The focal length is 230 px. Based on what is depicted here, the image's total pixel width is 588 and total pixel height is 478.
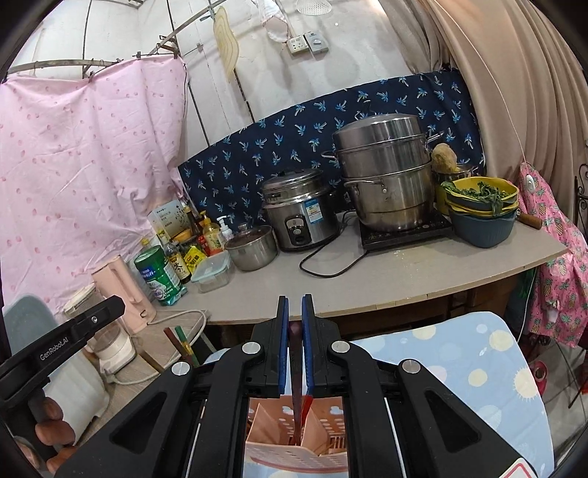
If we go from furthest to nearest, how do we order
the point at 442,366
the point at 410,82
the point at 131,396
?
the point at 410,82 > the point at 131,396 > the point at 442,366

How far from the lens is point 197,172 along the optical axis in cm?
104.5

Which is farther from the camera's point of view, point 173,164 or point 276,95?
point 173,164

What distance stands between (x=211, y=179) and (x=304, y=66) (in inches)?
28.42

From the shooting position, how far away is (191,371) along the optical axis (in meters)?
0.061

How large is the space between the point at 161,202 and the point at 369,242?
96.6 cm

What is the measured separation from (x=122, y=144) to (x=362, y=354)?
1.114 m

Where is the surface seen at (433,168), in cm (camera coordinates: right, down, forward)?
(45.9, -26.3, 62.8)

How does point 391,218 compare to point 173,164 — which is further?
point 173,164

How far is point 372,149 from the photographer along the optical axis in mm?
513

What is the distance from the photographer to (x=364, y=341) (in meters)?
0.407

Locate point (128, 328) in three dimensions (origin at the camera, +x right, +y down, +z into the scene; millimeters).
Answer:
(-520, 254, 533)

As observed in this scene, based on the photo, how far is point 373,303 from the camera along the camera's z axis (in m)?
0.450

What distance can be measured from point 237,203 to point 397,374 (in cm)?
112.5

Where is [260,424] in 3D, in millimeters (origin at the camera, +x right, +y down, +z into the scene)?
(-43, 213, 211)

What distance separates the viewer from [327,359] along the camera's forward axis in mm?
74

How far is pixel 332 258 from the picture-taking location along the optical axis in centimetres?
69.0

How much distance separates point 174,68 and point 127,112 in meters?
0.375

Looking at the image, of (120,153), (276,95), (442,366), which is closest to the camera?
(442,366)

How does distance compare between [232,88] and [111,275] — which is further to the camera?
[232,88]

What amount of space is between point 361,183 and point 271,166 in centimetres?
50.8

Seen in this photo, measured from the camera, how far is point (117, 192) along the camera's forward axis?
71.3cm

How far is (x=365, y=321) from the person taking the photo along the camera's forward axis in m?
0.509
